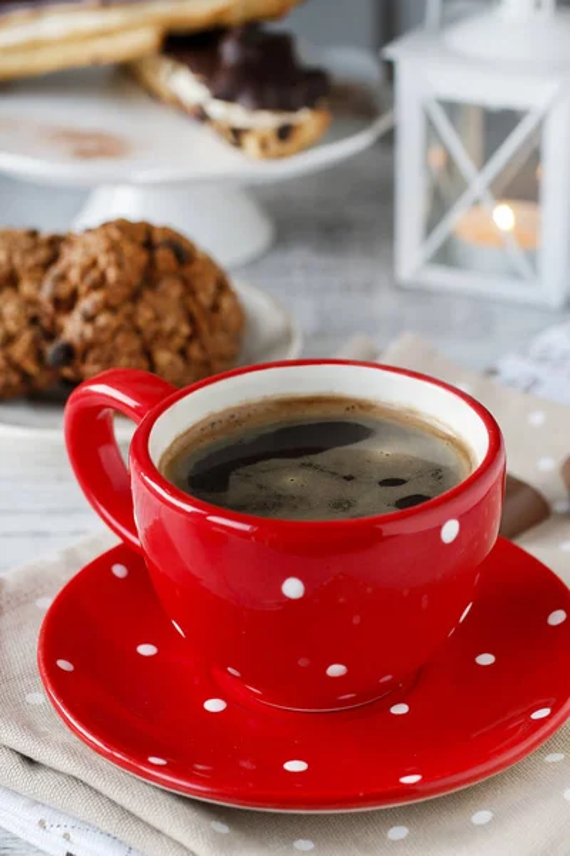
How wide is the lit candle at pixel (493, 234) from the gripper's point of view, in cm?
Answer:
roughly 4.0 centimetres
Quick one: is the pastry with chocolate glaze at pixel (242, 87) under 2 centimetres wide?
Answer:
no
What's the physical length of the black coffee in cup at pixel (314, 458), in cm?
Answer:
roughly 8.0 centimetres
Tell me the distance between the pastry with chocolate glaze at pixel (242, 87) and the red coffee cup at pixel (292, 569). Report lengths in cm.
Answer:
roughly 38.6 centimetres
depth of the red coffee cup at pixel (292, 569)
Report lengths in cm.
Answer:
roughly 44.7 centimetres
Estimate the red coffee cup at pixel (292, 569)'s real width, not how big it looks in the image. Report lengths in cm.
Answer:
roughly 8.5 centimetres
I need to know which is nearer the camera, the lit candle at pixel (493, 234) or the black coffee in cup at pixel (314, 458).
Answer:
the black coffee in cup
